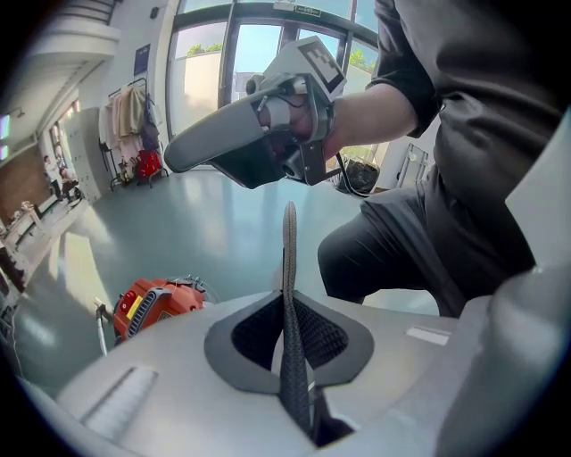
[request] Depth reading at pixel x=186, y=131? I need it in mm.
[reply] 74mm, roughly.
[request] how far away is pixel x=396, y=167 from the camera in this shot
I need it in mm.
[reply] It's 1877mm away.
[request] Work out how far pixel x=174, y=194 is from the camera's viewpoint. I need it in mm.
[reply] 1300mm.
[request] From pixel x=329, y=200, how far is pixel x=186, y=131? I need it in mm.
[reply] approx 1743mm
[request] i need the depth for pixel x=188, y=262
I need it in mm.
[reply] It's roughly 742mm from the lens.
